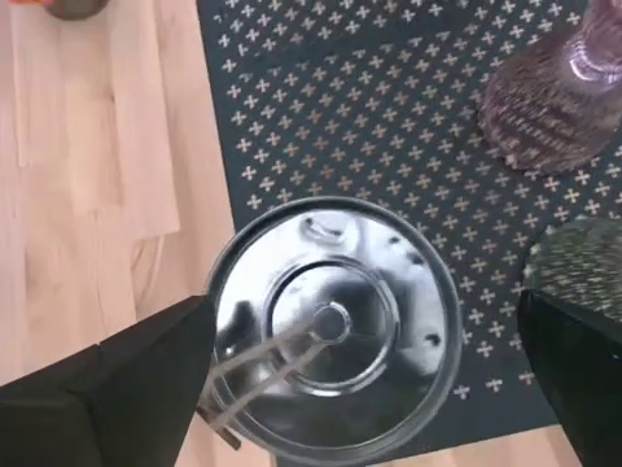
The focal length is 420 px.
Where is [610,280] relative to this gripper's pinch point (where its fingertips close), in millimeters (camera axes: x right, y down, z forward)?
(102, -1, 49)

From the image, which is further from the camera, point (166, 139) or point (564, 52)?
point (166, 139)

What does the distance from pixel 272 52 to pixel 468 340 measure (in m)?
0.18

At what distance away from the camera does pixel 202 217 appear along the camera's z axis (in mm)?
366

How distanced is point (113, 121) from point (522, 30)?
340mm

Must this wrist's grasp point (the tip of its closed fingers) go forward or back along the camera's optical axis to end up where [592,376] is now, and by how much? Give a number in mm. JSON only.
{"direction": "back", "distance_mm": 30}

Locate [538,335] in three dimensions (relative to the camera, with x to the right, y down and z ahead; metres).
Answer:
(0.053, 0.024, 0.095)

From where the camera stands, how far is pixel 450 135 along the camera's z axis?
0.22 m

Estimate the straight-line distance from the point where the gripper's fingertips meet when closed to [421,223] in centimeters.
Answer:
11.5

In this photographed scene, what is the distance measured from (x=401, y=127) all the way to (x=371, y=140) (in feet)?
0.06

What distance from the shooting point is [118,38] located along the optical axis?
0.41m

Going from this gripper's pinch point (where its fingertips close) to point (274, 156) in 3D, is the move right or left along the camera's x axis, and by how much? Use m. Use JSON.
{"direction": "left", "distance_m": 0.035}

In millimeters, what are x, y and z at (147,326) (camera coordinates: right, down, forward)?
(-31, 18, 81)

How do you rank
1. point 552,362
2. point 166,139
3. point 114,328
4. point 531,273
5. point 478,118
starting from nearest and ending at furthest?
point 552,362 → point 531,273 → point 478,118 → point 114,328 → point 166,139

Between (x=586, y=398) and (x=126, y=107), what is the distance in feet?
1.35

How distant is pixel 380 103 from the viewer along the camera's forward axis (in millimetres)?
227

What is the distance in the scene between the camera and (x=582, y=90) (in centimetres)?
16.9

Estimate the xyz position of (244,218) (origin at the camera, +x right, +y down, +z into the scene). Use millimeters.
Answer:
(-34, -8, 219)

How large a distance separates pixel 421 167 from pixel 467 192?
2.7 centimetres

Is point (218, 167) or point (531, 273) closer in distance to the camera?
point (531, 273)

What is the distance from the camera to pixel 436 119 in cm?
22.3

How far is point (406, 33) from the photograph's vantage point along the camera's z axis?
23.4cm

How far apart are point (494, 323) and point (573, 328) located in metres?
0.12

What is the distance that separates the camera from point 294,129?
0.23 m

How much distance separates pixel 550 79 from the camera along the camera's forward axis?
0.18 m

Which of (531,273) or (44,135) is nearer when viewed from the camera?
(531,273)

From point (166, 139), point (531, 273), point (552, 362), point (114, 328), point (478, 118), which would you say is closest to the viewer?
point (552, 362)
